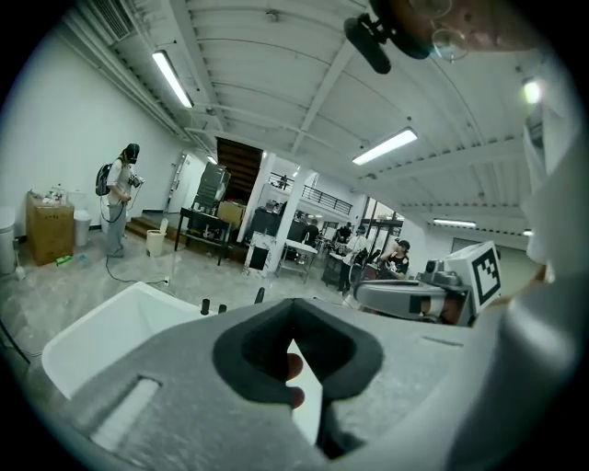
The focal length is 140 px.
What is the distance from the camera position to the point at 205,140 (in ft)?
10.215

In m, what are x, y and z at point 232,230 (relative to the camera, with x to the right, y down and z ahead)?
(-1.392, -0.043, 2.933)

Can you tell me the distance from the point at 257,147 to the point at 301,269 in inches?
121.61

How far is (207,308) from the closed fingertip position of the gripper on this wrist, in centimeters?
80.3

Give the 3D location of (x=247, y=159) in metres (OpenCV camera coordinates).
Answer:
(-1.343, -2.040, 3.524)

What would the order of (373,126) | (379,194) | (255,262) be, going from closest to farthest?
1. (373,126)
2. (255,262)
3. (379,194)

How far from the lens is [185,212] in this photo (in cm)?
213.6

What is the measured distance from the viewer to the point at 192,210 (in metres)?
2.250

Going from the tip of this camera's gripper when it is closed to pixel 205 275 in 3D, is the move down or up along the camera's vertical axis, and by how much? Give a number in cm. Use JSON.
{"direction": "down", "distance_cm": 63.6}

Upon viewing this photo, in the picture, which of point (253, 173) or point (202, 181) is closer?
point (202, 181)

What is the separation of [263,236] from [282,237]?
65.1 cm

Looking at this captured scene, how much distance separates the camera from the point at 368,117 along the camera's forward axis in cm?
148.1

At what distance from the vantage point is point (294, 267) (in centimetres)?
317.2

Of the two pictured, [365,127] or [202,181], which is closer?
[365,127]

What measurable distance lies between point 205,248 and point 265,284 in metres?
1.567

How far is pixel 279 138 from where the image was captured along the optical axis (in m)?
2.713

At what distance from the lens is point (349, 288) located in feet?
9.887

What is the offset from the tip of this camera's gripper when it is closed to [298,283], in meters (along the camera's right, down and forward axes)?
(0.068, 1.081, 2.842)

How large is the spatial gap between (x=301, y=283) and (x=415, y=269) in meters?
4.867

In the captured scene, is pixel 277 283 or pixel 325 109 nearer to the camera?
pixel 325 109

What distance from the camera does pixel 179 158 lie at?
3254 mm

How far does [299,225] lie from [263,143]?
211.5 centimetres

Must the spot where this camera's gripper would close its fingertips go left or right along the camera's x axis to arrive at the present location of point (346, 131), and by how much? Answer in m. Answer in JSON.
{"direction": "right", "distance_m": 0.837}

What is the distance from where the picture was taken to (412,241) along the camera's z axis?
471.1 cm

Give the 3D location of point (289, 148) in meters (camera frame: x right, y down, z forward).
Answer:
(-0.131, -1.917, 2.897)

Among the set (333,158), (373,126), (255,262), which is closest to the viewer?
(373,126)

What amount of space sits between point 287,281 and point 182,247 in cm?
235.0
